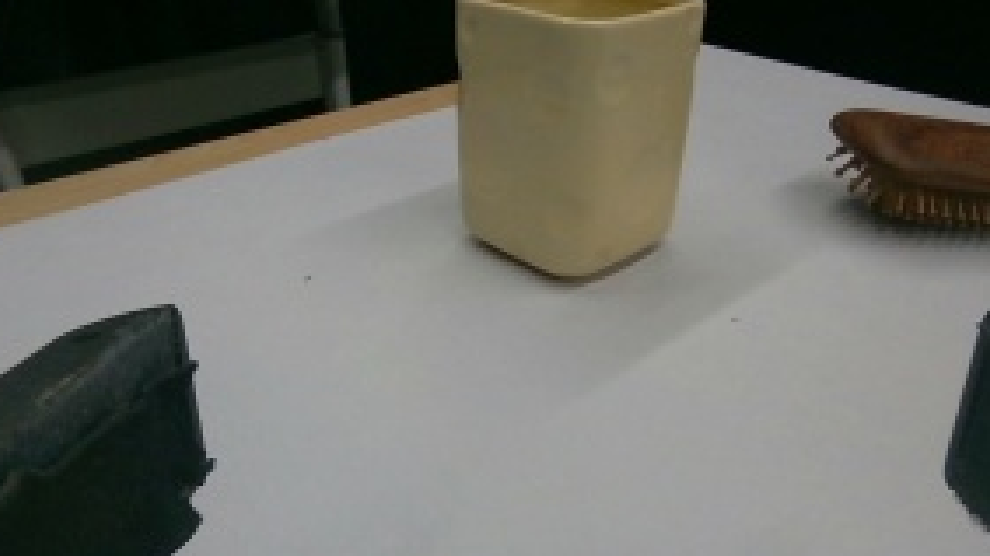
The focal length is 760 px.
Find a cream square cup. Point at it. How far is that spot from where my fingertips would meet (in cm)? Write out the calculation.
Where the fingertips would meet: pixel (554, 331), depth ≈ 10.8 cm
Cream square cup: pixel (575, 43), depth ≈ 27.5 cm
Forward = object depth - fingertip depth = 27.5 - 10.8 = 16.7 cm
Right of the fingertips ≈ 1.5 cm
Down from the fingertips ≈ -11.2 cm
Straight-line distance = √(forward² + right² + down²) = √(16.7² + 1.5² + (-11.2)²) = 20.2 cm
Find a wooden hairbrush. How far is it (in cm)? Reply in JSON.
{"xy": [946, 173], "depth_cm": 36.8}
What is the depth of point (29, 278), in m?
0.33
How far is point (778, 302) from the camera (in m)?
0.33
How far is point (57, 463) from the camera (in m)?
0.07
